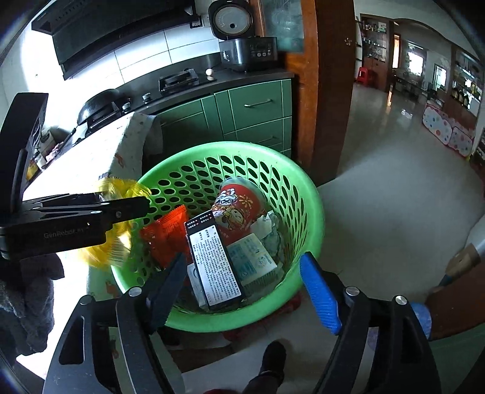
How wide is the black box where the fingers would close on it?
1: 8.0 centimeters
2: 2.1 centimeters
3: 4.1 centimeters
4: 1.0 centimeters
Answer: 3
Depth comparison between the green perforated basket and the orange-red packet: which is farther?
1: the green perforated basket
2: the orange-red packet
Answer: 2
